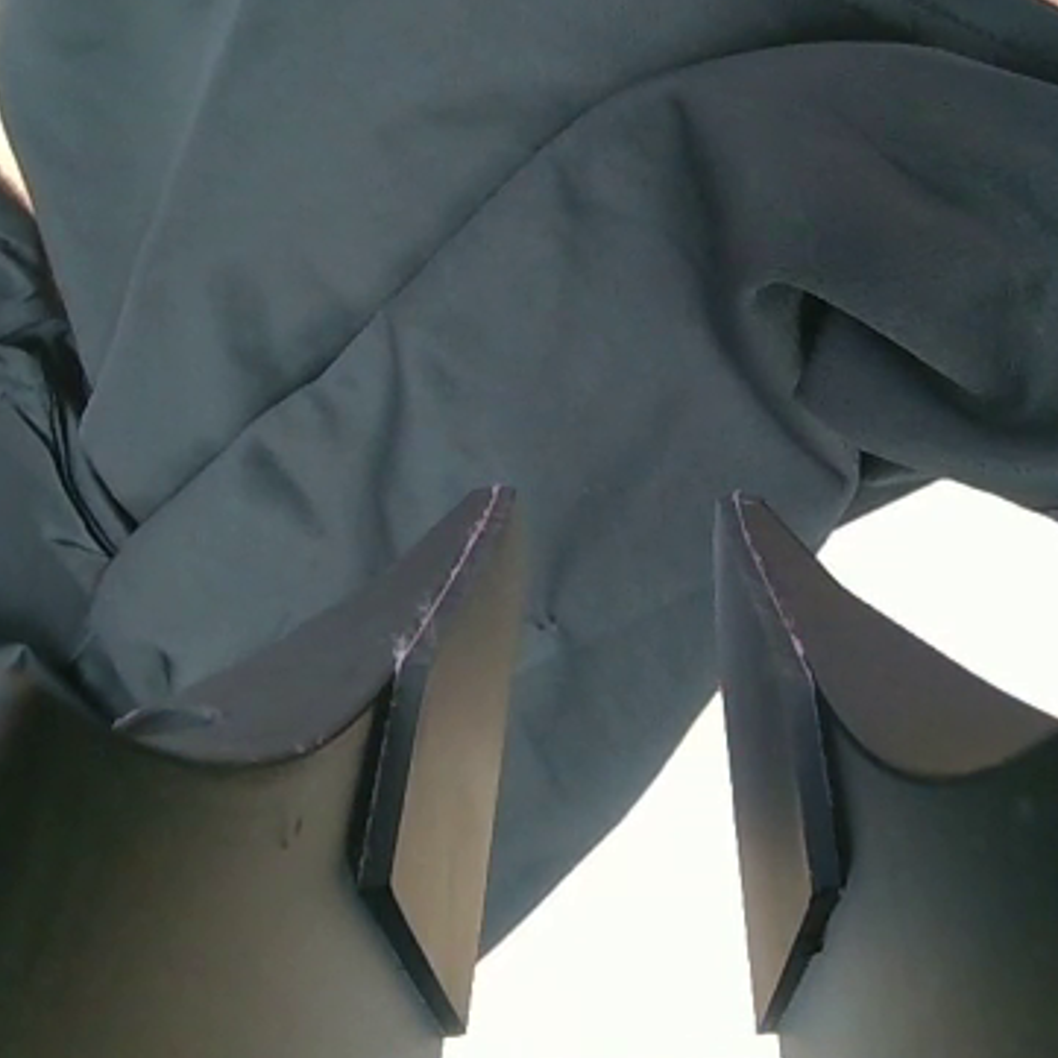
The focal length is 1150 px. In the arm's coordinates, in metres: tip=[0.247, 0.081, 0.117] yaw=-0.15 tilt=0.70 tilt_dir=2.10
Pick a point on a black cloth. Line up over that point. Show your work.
Black cloth: pixel (487, 118)
Going straight down, the gripper lands at: (788, 372)
Error right in the picture ≈ -0.088 m
Error up in the picture ≈ 0.034 m
Picture right, in the arm's axes = (cos(yaw), sin(yaw)) = (cos(-0.15), sin(-0.15)) = (0.989, -0.149)
Picture up, in the arm's axes = (-sin(yaw), cos(yaw)) = (0.149, 0.989)
Move = error right × picture right + error up × picture up = -0.088 × (0.989, -0.149) + 0.034 × (0.149, 0.989) = (-0.082, 0.047) m
Goal = tip + move = (0.247, 0.081) + (-0.082, 0.047) = (0.165, 0.128) m
Distance to move = √((-0.082)² + 0.047²) = 0.095 m
Lined up to begin with (within 0.02 m)? 0.095 ≥ 0.02, so no
